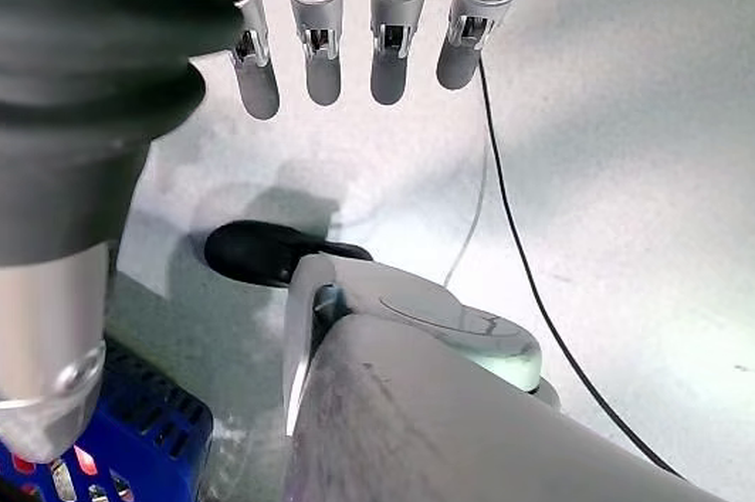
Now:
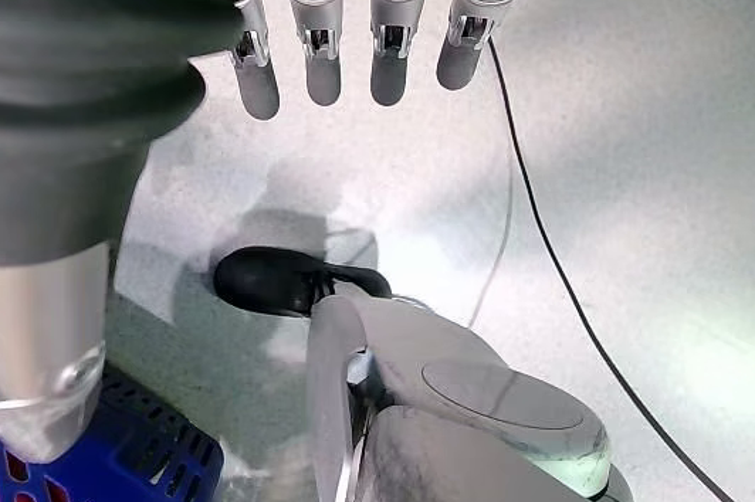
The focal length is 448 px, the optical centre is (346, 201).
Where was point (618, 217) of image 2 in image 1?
[597, 195]
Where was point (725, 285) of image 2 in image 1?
[703, 261]
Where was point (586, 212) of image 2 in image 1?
[567, 189]
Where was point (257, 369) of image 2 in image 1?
[246, 339]
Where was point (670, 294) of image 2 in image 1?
[648, 269]
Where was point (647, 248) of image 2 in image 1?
[626, 225]
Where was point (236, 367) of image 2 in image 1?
[227, 338]
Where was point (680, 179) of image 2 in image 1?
[659, 157]
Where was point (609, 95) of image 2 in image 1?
[590, 75]
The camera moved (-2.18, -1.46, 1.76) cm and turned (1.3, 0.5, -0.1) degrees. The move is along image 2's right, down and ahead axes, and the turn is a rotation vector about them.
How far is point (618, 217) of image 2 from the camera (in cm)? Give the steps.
In image 1: (597, 195)
Lens distortion: small
Corrected for the turn = (597, 195) rotated by (-1.3, -0.5, 0.1) degrees = (592, 206)
Parallax in x = 592 - 618 = -26 px
Pixels from centre = 592 - 346 = 246 px
Depth = (focal length * move right - pixels from centre * move ahead) / parallax = (448 * (-2.18) - 246 * 1.76) / (-26) = (-976.64 - 432.96) / (-26) = -1409.6 / (-26) = 54.2 cm
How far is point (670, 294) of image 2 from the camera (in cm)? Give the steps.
In image 1: (648, 269)
Lens distortion: small
Corrected for the turn = (648, 269) rotated by (-1.3, -0.5, 0.1) degrees = (643, 280)
Parallax in x = 643 - 670 = -27 px
Pixels from centre = 643 - 346 = 297 px
Depth = (focal length * move right - pixels from centre * move ahead) / parallax = (448 * (-2.18) - 297 * 1.76) / (-27) = (-976.64 - 522.72) / (-27) = -1499.36 / (-27) = 55.5 cm
